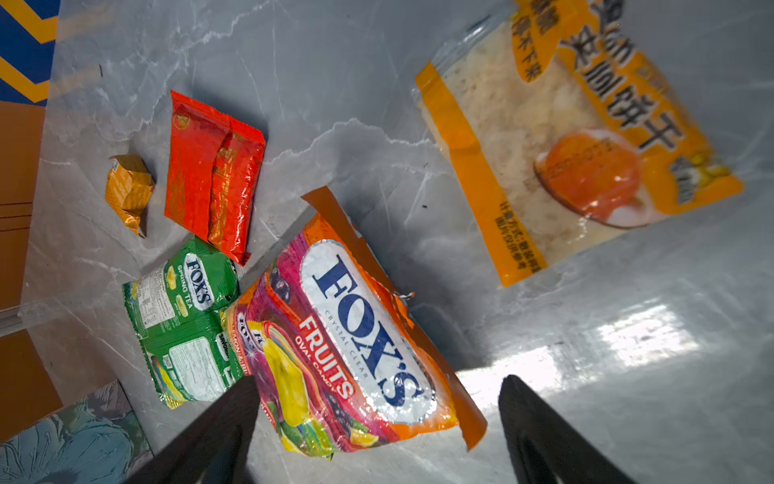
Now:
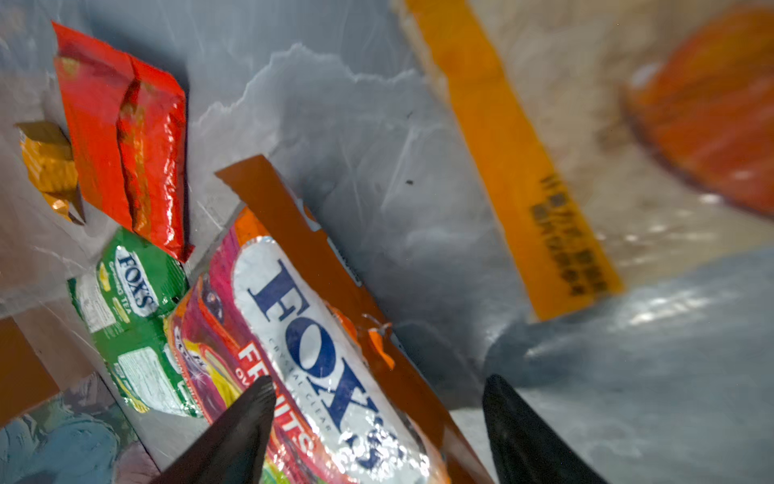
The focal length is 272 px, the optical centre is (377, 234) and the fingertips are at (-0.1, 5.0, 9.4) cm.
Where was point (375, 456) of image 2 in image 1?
[399, 393]
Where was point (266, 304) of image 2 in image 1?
[325, 285]
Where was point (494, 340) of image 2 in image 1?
[481, 314]
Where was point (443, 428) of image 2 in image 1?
[447, 374]
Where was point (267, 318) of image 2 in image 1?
[325, 296]
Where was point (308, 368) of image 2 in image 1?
[353, 331]
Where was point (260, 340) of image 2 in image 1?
[318, 313]
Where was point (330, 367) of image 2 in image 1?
[369, 329]
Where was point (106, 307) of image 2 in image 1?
[168, 303]
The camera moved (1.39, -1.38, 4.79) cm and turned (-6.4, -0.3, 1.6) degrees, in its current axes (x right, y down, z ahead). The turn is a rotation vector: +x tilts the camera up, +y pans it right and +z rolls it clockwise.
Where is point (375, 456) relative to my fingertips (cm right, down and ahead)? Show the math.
Same point in image 1: (399, 393)
Lens distortion: small
With the camera's turn undone = (399, 393) rotated by (6.4, 0.3, -1.6) degrees = (403, 354)
Shift in y = 354 - 456 = -102 px
Pixels from centre = 354 - 234 = 120 px
Depth = (focal length * move down - pixels from centre * move ahead) / shift = (272 * (-1.38) - 120 * 4.79) / (-102) = (-375.36 - 574.8) / (-102) = -950.16 / (-102) = 9.3 cm
Right of the camera: about -0.1 cm
Down from the camera: about 7.1 cm
From the fingertips = (right, down, depth) - fingertips = (-0.1, 7.1, 9.3) - (-0.1, 5.0, 9.4) = (0.0, 2.1, -0.1) cm
Between the fingers? maybe
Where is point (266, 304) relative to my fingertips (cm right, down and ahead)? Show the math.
Same point in image 1: (325, 285)
Lens distortion: small
With the camera's turn undone = (325, 285) rotated by (6.4, 0.3, -1.6) degrees = (328, 255)
Shift in x = 328 - 266 = 62 px
Pixels from centre = 328 - 377 = -49 px
Depth = (focal length * move right - pixels from centre * move ahead) / shift = (272 * 1.39 - (-49) * 4.79) / 62 = (378.08 - (-234.71)) / 62 = 612.79 / 62 = 9.9 cm
Right of the camera = (x - centre x) * depth / focal length = (266 - 377) * 9.9 / 272 = -4.0 cm
Down from the camera = (y - centre y) * depth / focal length = (304 - 234) * 9.9 / 272 = 2.5 cm
From the fingertips = (right, down, depth) - fingertips = (-4.0, 2.5, 9.9) - (-0.1, 5.0, 9.4) = (-3.9, -2.5, 0.5) cm
Between the fingers? no
